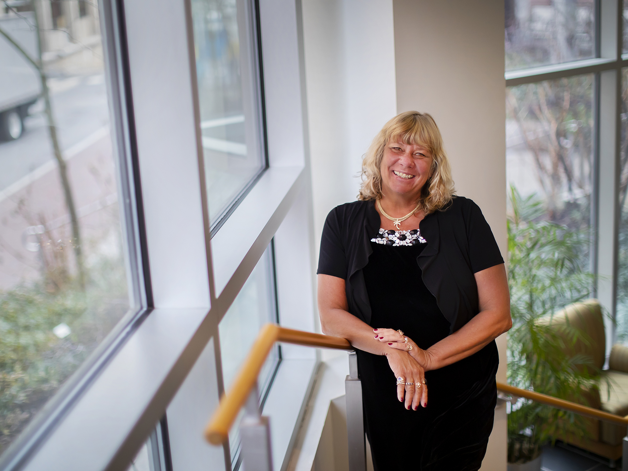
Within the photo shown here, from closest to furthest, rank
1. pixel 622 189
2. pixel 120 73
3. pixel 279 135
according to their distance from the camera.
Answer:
pixel 120 73 → pixel 279 135 → pixel 622 189

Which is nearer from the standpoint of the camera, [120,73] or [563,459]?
[120,73]

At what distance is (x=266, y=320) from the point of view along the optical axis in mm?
3003

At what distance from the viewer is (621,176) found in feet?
20.3

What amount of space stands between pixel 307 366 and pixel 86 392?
6.58 feet

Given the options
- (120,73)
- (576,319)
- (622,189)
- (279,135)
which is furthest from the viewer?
(622,189)

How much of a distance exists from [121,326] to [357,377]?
821mm

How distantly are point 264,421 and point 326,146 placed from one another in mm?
2187

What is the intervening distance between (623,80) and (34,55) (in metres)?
6.37

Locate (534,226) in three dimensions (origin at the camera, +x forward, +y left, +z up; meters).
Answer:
(4.47, -1.84, 0.08)

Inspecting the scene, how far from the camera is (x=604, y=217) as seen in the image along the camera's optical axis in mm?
6075

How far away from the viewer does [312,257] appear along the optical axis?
2.99 metres

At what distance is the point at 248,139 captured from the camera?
2.79 metres

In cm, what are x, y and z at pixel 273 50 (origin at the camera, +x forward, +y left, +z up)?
(277, 21, 96)

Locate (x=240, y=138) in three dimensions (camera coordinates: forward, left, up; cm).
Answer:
(263, 37, 48)

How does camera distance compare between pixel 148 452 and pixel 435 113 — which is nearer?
pixel 148 452

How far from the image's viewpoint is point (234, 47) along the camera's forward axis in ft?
8.33

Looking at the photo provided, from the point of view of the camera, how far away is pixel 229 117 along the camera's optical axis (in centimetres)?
247

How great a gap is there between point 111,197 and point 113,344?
378 mm

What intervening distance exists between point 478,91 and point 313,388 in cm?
193

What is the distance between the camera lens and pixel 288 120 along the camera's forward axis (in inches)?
112

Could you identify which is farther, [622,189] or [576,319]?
[622,189]

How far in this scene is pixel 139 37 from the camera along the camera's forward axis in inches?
53.8
